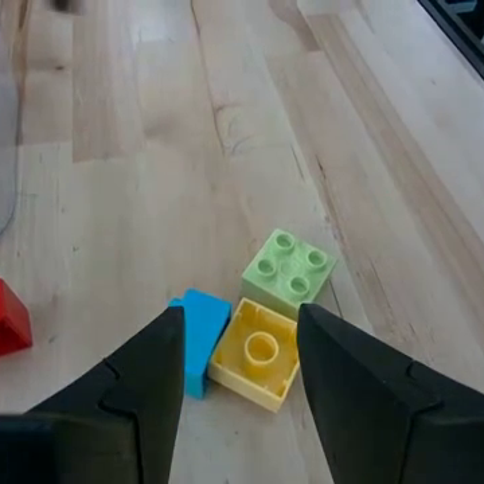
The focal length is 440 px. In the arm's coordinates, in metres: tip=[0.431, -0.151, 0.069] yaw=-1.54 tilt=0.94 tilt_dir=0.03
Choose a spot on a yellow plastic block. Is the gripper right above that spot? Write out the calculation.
Yellow plastic block: at (257, 352)
Where the gripper would land: (229, 405)
Error right in the picture ≈ 0.011 m
Error up in the picture ≈ 0.017 m
Picture right, in the arm's axes = (cos(yaw), sin(yaw)) = (cos(-1.54), sin(-1.54)) = (0.031, -1.000)
Picture up, in the arm's axes = (-sin(yaw), cos(yaw)) = (1.000, 0.031)
Move = error right × picture right + error up × picture up = 0.011 × (0.031, -1.000) + 0.017 × (1.000, 0.031) = (0.017, -0.010) m
New position = tip + move = (0.431, -0.151) + (0.017, -0.010) = (0.448, -0.161) m
Length of the move = √(0.017² + (-0.010)²) = 0.01972 m
Lined up (within 0.02 m)? 0.01972 < 0.02, so yes
